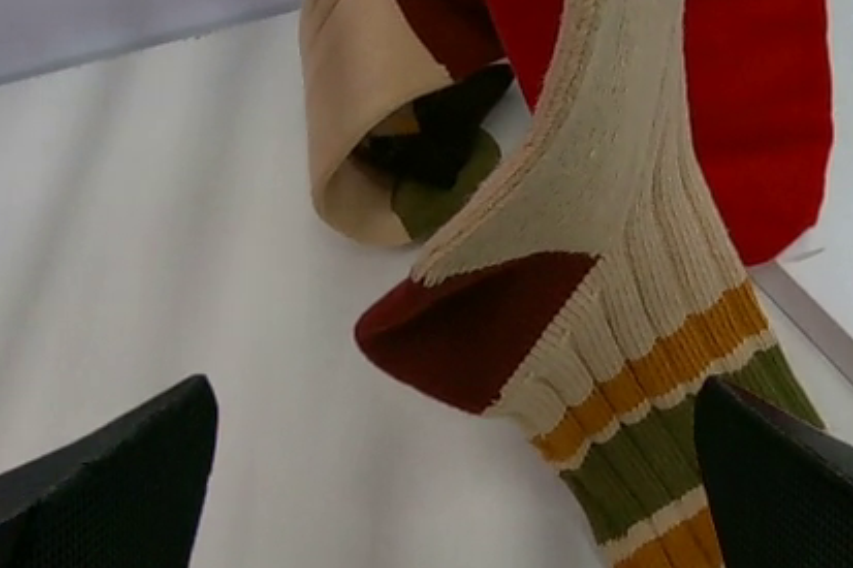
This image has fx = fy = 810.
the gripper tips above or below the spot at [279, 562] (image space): above
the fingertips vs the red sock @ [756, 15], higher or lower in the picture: lower
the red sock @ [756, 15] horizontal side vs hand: right
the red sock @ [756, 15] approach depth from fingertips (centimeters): 9.7
